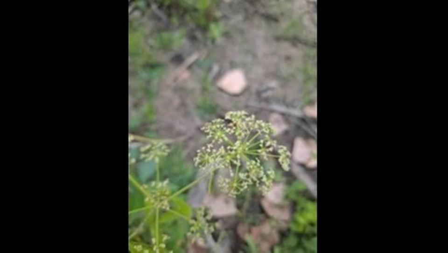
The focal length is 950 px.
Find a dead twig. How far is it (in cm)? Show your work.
Position in the image: (287, 112)
Edge pixels: (249, 101), (316, 133)
Apparent size = √((316 − 249)² + (133 − 101)²) = 74 px
True size ≈ 11.2 cm
Depth = focal length × true size ÷ apparent size = 950 × 11.2 ÷ 74 = 143.8 cm
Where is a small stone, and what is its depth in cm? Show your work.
Position in the image: (220, 205)
Edge pixels: (203, 199), (237, 211)
Apparent size = √((237 − 203)² + (211 − 199)²) = 36 px
True size ≈ 4.9 cm
Depth = focal length × true size ÷ apparent size = 950 × 4.9 ÷ 36 = 129.3 cm
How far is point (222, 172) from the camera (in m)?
1.182
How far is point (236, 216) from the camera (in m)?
1.335
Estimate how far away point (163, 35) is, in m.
1.478
